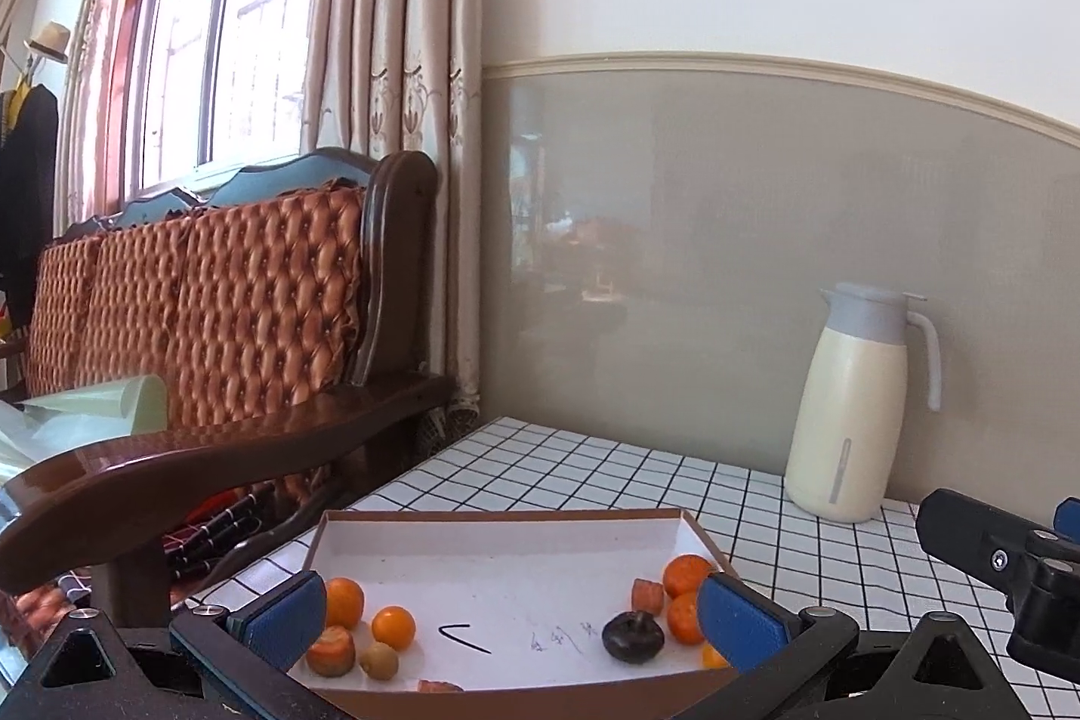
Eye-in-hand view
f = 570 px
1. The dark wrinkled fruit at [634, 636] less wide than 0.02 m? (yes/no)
no
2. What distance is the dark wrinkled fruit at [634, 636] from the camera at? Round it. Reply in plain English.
It's 0.37 m away.
